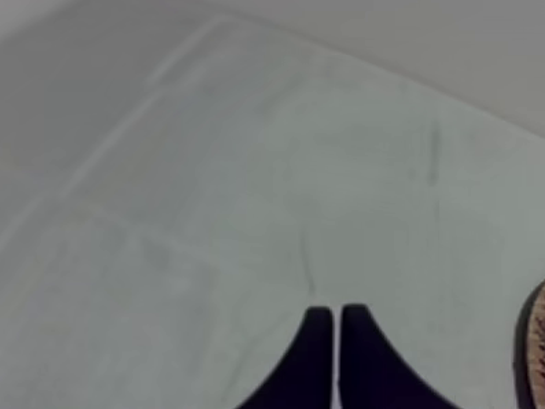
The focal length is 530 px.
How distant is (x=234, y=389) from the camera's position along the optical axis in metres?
0.305

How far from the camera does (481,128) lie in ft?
1.978

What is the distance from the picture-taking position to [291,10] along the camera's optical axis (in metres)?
0.658

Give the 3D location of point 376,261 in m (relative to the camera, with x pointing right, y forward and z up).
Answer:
(0.081, 0.406, -0.044)

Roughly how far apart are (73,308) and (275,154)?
0.236 m

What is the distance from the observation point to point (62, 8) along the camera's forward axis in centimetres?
62.3

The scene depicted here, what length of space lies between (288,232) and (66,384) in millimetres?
206

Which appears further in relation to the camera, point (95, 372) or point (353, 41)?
point (353, 41)

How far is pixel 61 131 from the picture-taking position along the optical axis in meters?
0.455

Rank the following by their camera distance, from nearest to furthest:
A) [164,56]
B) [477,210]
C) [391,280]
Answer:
[391,280] → [477,210] → [164,56]

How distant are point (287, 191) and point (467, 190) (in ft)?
0.613

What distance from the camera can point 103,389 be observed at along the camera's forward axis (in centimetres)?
28.6

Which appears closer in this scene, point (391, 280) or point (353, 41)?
point (391, 280)

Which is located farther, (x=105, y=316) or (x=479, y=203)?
(x=479, y=203)

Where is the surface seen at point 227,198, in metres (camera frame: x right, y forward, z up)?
(-0.037, 0.430, 0.005)

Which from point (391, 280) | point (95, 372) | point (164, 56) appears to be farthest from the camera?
point (164, 56)

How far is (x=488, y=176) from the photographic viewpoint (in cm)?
53.0

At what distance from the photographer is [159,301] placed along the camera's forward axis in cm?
34.3

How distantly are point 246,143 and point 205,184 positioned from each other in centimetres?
7.1

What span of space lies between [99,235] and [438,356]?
258 mm

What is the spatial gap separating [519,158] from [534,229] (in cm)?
12.9

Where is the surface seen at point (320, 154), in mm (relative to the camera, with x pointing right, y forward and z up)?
(45, 498, 47)

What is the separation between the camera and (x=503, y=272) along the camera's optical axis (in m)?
0.423
